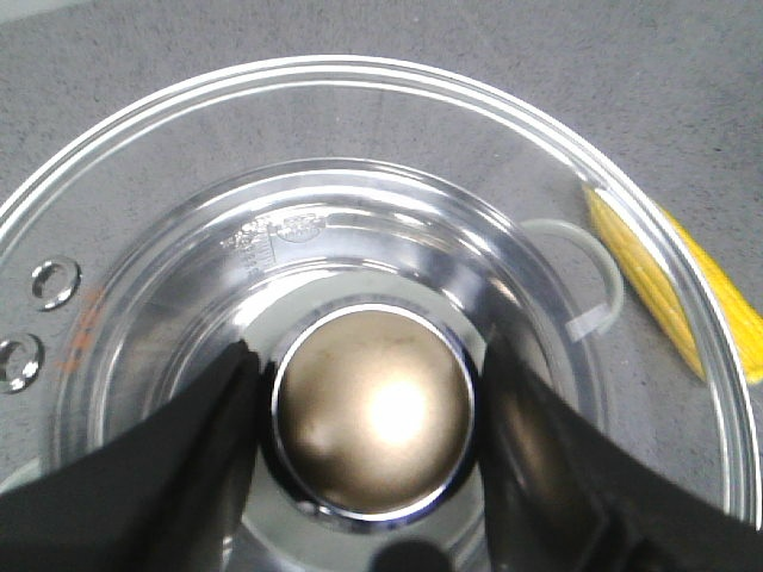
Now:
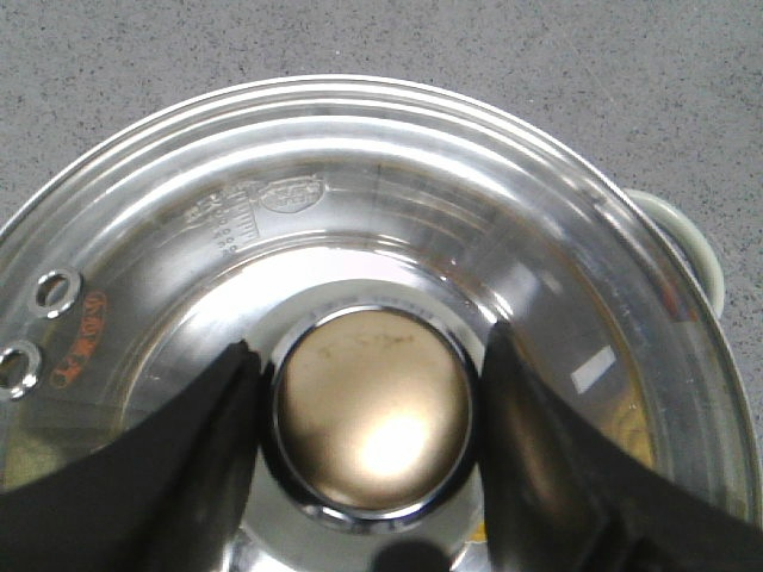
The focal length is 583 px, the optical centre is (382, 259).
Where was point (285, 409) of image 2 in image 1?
moved
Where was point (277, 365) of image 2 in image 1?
moved
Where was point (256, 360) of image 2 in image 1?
on the gripper
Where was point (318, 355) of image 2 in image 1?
moved
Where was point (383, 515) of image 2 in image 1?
moved
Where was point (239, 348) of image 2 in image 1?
on the gripper
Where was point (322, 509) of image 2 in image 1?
moved
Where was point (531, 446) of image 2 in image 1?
on the gripper
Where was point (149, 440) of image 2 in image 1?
on the gripper
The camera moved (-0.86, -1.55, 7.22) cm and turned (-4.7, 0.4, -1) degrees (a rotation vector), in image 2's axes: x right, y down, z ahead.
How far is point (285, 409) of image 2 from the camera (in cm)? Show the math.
Match in image 1: it moved, so can't triangulate
Estimated depth ~ 11.2 cm
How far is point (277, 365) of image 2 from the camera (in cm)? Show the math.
Match in image 1: it moved, so can't triangulate
Estimated depth ~ 11.5 cm
